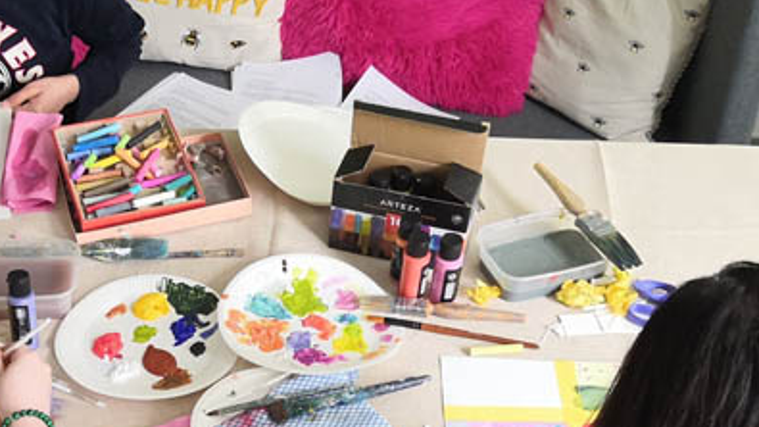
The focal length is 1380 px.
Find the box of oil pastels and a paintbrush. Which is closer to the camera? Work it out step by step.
Box of oil pastels: pixel (145, 177), depth ≈ 176.4 cm
Paintbrush: pixel (319, 401), depth ≈ 149.9 cm
Comparison: 149.9 < 176.4
Closer to the camera: paintbrush
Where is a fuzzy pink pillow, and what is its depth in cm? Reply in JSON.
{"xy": [419, 14], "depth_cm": 242.2}
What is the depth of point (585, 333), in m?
1.589
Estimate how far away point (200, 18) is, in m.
2.439
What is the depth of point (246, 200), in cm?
174.4
